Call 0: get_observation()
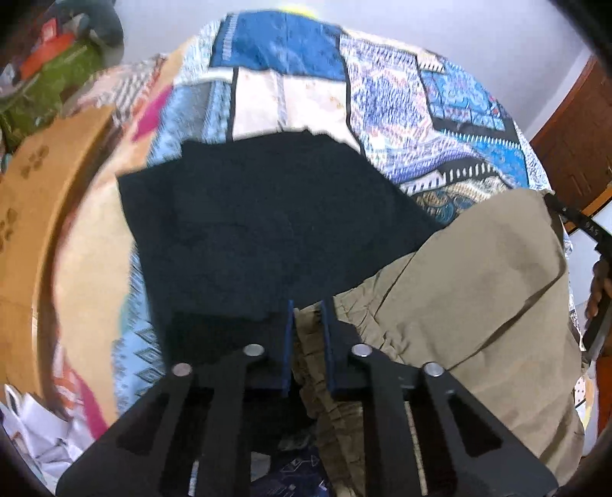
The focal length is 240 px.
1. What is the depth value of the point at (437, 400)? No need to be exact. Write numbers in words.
fifty millimetres
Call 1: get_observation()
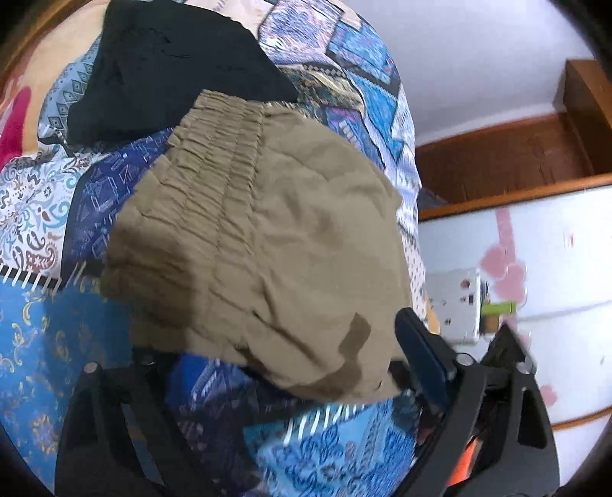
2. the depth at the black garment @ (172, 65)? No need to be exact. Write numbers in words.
one hundred seventy-two millimetres
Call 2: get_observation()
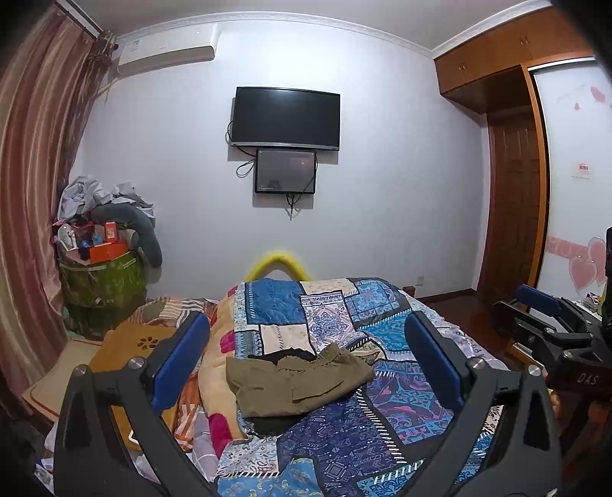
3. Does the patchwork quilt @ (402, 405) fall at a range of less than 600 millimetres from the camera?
yes
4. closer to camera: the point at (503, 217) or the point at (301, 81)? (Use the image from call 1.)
the point at (301, 81)
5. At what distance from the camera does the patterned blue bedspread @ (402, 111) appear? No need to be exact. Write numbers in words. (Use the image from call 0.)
three hundred twenty millimetres
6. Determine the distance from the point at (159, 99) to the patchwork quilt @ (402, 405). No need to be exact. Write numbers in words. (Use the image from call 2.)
two thousand seventy-three millimetres
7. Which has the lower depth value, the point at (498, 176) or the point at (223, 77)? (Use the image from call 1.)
the point at (223, 77)
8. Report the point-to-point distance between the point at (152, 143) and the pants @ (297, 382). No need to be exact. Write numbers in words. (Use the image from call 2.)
one thousand seven hundred six millimetres
